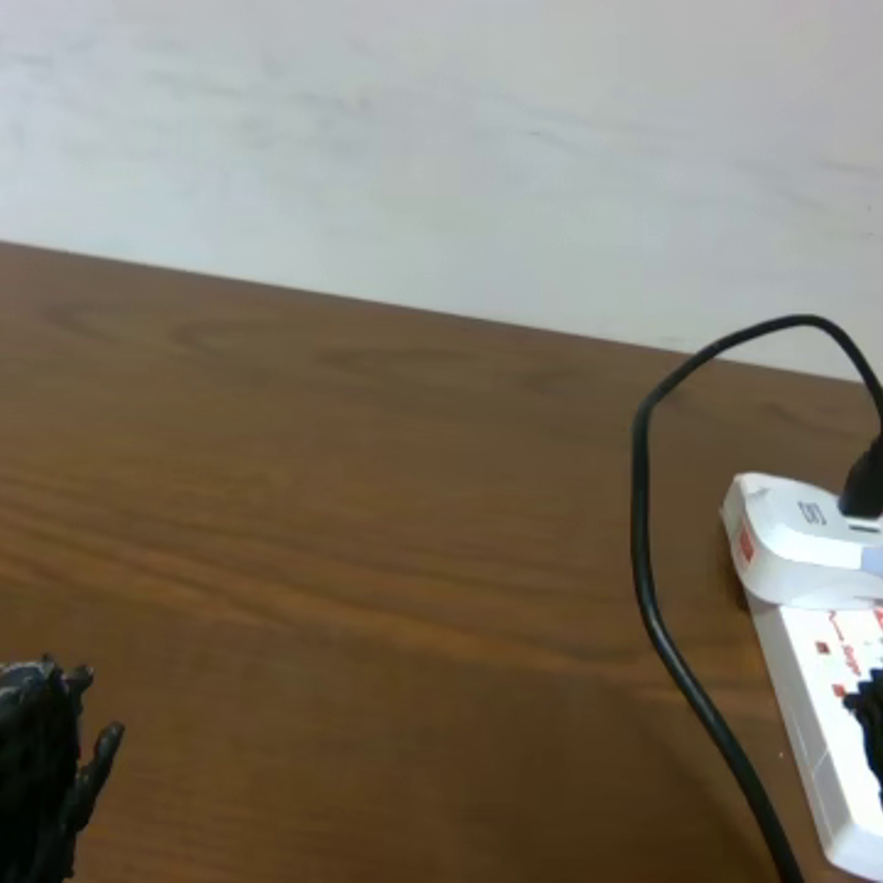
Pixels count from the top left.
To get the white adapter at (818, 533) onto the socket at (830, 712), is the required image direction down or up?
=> down
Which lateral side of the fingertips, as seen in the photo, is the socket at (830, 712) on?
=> right
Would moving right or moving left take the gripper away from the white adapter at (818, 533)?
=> left
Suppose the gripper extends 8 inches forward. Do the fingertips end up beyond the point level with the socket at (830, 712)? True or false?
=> true
